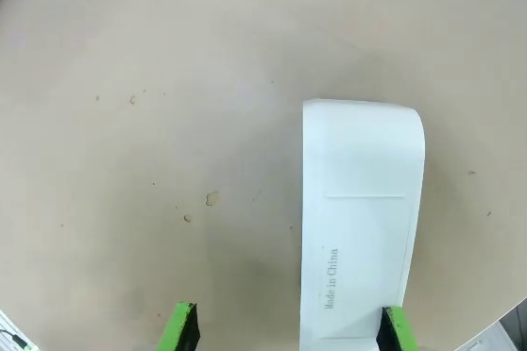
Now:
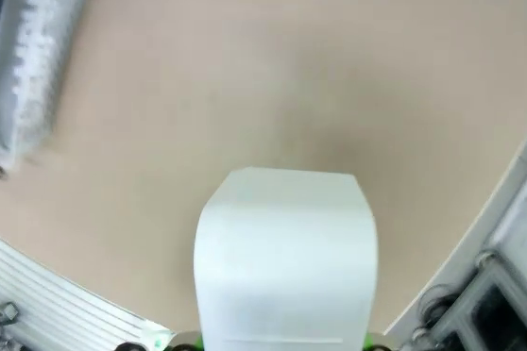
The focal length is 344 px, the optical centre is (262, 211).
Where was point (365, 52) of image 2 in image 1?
[351, 84]
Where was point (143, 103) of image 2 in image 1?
[43, 61]
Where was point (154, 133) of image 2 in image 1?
[44, 104]
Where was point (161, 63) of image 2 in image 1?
[74, 15]
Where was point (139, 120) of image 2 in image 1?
[34, 81]
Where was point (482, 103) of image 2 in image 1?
[494, 221]
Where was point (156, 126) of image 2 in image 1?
[47, 96]
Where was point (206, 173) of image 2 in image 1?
[85, 176]
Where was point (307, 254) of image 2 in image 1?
moved
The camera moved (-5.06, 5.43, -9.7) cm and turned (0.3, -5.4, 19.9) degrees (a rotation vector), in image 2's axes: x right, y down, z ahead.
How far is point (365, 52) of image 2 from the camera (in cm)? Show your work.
Same point in image 1: (351, 84)
Lens distortion: too large to triangulate
Estimated depth ≈ 25.9 cm
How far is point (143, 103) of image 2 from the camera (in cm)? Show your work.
Same point in image 1: (43, 61)
Lens distortion: too large to triangulate
Estimated depth ≈ 30.9 cm
